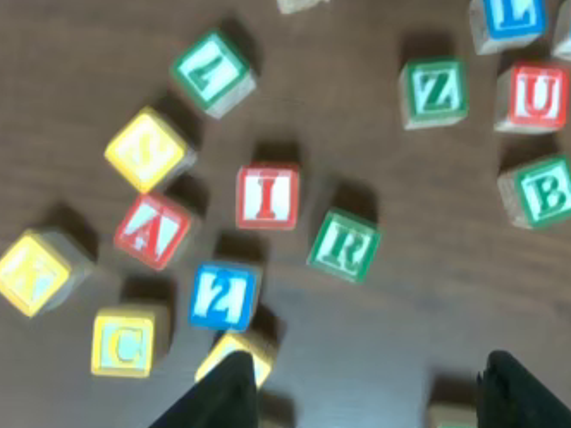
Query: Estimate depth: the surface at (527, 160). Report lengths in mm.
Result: 302 mm
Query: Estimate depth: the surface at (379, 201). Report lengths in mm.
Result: 311 mm
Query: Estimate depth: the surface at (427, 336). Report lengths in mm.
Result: 311 mm
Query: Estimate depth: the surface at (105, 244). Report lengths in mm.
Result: 327 mm
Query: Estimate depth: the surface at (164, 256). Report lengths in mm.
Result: 293 mm
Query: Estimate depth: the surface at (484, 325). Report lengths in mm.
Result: 308 mm
